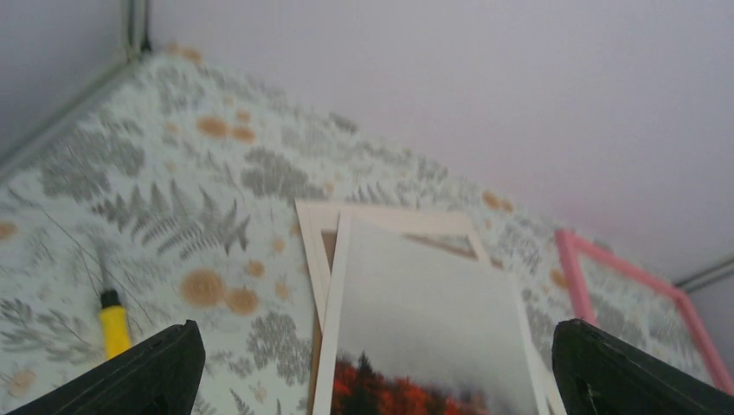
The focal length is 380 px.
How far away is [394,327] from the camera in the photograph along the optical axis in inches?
17.16

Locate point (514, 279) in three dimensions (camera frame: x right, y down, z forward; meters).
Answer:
(0.230, 0.116, 0.589)

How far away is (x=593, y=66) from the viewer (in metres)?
0.54

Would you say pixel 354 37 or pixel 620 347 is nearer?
pixel 620 347

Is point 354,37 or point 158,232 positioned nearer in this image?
point 158,232

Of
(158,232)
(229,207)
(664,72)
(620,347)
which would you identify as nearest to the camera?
(620,347)

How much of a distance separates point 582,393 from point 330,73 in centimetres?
58.2

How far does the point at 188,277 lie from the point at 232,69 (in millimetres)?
375

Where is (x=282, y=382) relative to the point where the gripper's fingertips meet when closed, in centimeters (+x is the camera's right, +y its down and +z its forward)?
(-8.2, 13.0, 25.3)

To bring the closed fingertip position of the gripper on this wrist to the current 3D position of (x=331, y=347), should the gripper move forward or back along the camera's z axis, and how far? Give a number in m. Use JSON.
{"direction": "forward", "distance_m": 0.293}

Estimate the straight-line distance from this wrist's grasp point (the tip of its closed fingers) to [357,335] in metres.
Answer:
0.33

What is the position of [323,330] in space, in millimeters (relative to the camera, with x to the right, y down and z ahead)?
(-48, 131, 396)

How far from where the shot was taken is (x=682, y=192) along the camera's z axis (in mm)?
681

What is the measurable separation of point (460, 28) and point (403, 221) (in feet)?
0.93

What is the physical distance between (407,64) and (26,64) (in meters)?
0.45

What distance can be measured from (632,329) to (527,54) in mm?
507

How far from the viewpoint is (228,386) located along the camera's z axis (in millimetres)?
327

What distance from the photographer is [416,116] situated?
2.079ft

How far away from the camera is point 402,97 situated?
61.0 cm

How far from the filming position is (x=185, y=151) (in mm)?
461

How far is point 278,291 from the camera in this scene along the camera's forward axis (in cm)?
40.2

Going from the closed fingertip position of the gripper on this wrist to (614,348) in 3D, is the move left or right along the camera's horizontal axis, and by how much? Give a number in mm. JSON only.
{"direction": "right", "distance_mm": 45}

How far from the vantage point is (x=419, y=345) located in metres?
0.44

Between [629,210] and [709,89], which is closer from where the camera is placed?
[709,89]

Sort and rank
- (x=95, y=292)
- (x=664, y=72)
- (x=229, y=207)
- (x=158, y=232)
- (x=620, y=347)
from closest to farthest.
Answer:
(x=620, y=347) → (x=95, y=292) → (x=158, y=232) → (x=229, y=207) → (x=664, y=72)

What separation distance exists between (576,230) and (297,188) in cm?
60.3

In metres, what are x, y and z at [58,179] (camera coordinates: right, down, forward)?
(-0.310, -0.027, 0.371)
